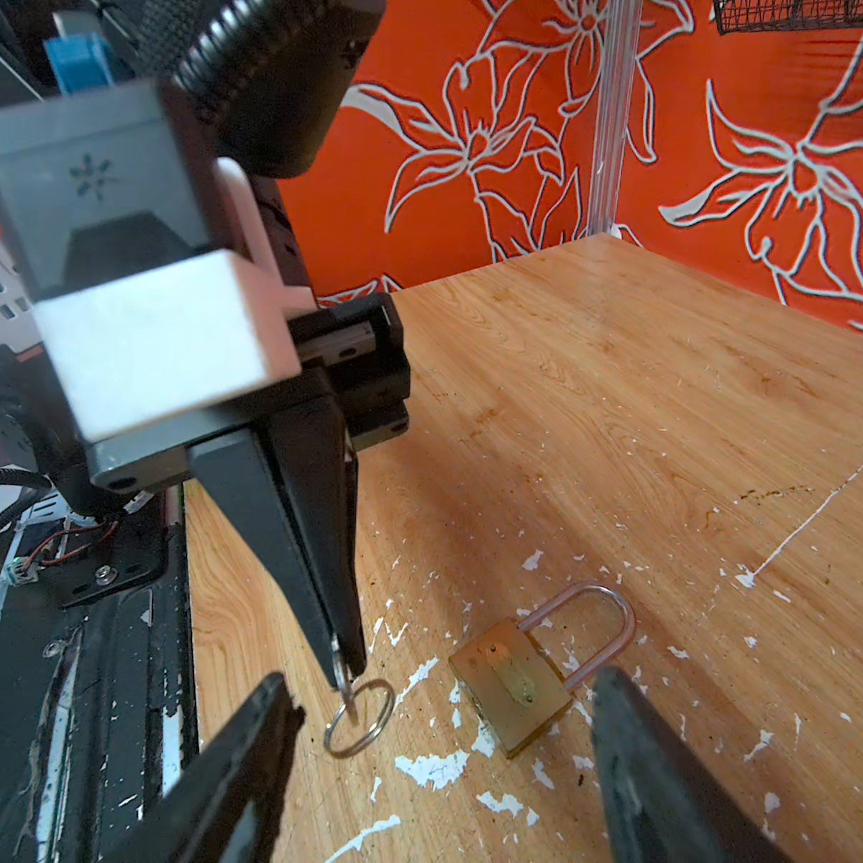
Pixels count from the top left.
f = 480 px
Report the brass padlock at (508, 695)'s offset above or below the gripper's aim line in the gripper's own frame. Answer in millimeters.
You'd move 160 millimeters down.

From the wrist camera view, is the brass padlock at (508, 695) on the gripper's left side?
No

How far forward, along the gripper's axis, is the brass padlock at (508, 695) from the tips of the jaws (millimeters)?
110 millimeters from the fingertips.

